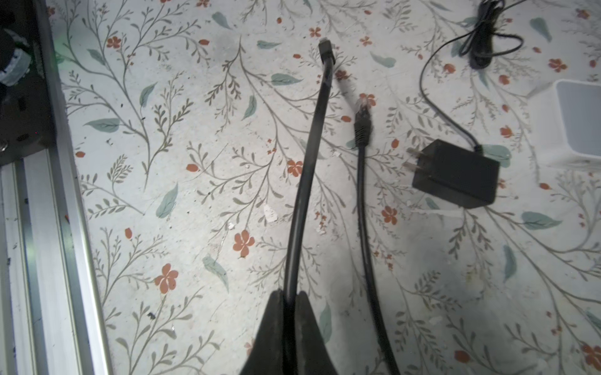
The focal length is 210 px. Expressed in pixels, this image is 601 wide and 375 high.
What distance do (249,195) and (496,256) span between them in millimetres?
205

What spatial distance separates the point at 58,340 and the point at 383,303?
24.2cm

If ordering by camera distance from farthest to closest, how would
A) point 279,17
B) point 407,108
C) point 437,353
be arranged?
point 279,17, point 407,108, point 437,353

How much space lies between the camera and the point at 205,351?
152mm

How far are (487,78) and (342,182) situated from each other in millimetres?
183

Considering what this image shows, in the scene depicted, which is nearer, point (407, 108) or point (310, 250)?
point (310, 250)

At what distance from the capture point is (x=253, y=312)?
15.9 centimetres

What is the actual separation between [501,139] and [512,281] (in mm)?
116

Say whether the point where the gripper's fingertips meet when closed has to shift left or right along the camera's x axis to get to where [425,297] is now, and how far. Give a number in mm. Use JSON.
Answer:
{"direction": "right", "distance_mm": 105}

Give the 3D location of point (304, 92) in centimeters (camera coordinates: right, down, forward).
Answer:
(1.4, -8.4, 20.9)

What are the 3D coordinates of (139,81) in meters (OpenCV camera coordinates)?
(-0.152, -0.096, 0.213)

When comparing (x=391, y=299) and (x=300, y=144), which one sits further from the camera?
(x=300, y=144)

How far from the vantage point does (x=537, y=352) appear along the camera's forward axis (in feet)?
0.49

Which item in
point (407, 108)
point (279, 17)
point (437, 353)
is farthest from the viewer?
point (279, 17)

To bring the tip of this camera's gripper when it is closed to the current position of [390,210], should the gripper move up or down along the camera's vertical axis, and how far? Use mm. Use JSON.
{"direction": "up", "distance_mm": 28}

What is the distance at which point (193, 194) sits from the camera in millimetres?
183

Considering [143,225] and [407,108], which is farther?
[407,108]

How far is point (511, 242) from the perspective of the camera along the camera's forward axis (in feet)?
0.56

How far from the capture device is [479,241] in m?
0.17

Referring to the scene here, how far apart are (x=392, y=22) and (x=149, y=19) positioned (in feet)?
0.88

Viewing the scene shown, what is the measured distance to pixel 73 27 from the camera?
0.23 metres

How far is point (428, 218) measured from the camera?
17.6 centimetres

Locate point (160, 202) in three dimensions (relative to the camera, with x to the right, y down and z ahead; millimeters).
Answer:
(-110, 16, 181)

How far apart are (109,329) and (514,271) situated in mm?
312

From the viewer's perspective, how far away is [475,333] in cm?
15.4

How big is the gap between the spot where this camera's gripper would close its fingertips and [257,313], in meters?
0.08

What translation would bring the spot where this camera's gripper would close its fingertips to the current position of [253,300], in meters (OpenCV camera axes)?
(-0.026, 0.034, 0.066)
